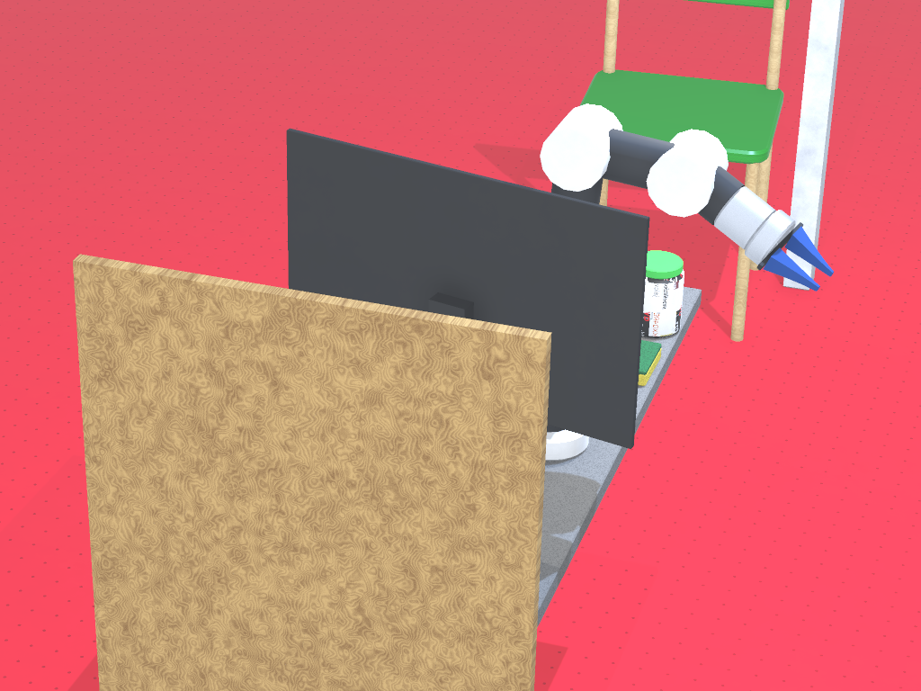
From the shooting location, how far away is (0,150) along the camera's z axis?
586.6cm

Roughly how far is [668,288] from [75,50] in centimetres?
350.6

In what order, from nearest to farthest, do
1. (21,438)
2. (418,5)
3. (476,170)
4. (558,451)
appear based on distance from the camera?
(558,451) < (21,438) < (476,170) < (418,5)

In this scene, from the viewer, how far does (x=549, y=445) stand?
3132mm

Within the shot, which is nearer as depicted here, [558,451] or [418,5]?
[558,451]

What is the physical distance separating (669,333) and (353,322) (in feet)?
3.14

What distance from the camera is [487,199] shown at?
2.88 meters

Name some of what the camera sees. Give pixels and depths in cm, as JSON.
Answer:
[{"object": "monitor", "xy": [479, 264], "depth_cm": 293.2}]

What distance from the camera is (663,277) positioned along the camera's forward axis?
3438mm

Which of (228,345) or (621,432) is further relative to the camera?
(621,432)

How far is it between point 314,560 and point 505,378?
0.39 meters

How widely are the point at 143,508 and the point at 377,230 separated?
48.6 cm

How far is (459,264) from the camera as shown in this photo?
2.95m

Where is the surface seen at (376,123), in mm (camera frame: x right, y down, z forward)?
(-230, -606, 6097)

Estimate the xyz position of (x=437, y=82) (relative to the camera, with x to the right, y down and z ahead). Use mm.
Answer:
(-66, -754, 6386)

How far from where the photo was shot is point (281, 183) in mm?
5719

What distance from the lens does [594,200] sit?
298.6 cm

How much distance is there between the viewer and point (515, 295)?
2923mm
